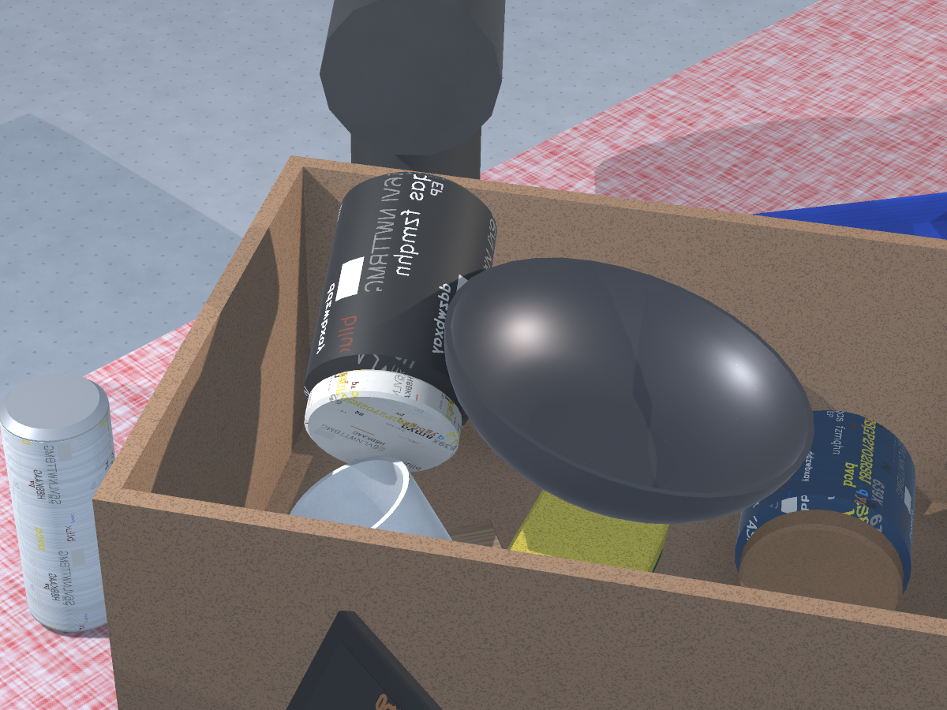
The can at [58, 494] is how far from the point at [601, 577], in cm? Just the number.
29.6
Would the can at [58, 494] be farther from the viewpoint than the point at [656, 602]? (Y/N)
Y
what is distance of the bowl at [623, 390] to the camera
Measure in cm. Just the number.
99.1
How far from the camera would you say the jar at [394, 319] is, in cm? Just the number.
93.3
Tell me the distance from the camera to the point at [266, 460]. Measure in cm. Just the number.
109.2
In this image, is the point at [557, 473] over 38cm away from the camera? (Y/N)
Y
